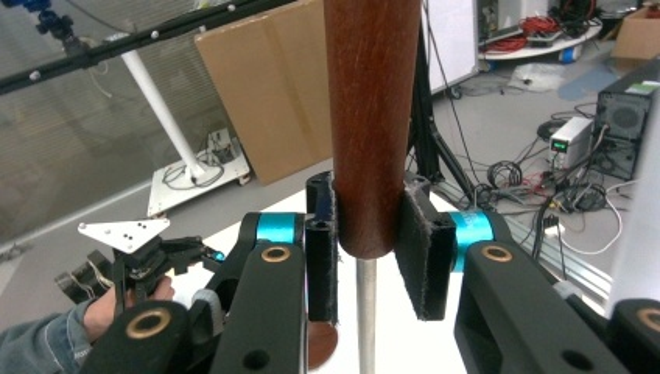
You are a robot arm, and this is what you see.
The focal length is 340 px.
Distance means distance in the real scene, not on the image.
Determine the distance from the point at [565, 45] to the point at [129, 123].

It comes to 3.01m.

Range to the point at [165, 80]?

The point at [165, 80] sits about 2.23m away.

ok so the point at [129, 123] and the point at [175, 30], which one is further away from the camera in this shot

The point at [129, 123] sits farther back.

Give me the depth of the point at [91, 139].

Close to 2.28m.

What's the distance to the point at [184, 67] from the camera position?

Roughly 2.24m.

Depth estimate for the point at [565, 45], please.

That's 2.24m.

Depth to the point at [271, 181], please.

It's about 2.08m away.

